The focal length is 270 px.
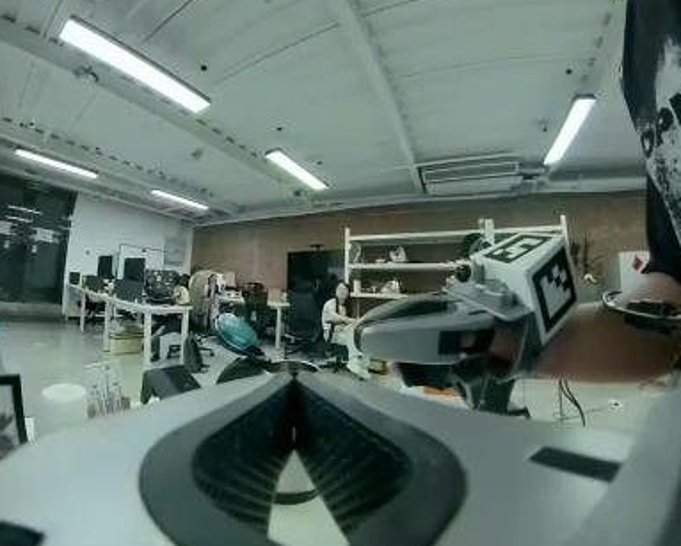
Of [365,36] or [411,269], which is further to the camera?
[411,269]

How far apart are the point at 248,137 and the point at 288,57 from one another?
1.41m

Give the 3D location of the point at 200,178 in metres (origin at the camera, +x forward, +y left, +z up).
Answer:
(4.111, 2.452, 1.654)

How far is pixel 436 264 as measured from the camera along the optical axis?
377.5 centimetres

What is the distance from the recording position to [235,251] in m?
5.12

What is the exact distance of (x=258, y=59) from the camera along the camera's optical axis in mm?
1715

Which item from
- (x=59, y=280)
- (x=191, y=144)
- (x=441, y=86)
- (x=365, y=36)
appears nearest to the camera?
(x=365, y=36)

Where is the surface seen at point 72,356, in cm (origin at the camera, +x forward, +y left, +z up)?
(229.5, 323.9, -116.6)

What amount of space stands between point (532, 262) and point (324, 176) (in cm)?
430.6

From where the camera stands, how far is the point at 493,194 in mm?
3851

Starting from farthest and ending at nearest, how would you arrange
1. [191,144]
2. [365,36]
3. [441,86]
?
[191,144] → [441,86] → [365,36]

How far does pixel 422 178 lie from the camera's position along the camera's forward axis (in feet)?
12.58

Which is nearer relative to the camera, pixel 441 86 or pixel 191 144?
pixel 441 86

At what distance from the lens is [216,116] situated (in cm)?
242.3

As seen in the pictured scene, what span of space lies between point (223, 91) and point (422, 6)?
6.113 ft

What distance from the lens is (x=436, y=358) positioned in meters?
0.20

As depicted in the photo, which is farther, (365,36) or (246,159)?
(246,159)

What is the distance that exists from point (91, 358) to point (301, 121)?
12.831 feet

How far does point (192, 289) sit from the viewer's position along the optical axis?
3.43 m

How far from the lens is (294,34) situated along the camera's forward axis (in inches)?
59.41

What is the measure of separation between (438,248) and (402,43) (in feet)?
9.82

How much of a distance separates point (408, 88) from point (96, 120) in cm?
353.6

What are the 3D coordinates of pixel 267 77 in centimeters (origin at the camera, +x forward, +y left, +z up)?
(193.6, 59.3, 172.7)
